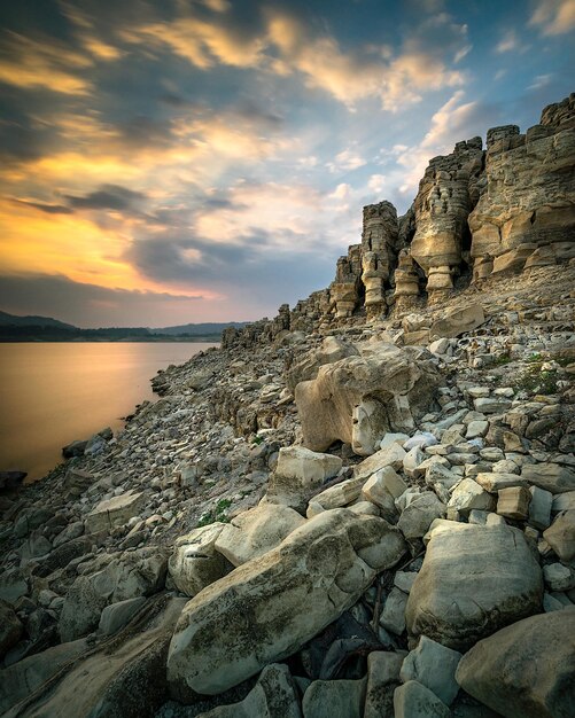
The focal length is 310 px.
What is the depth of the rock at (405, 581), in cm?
329.0
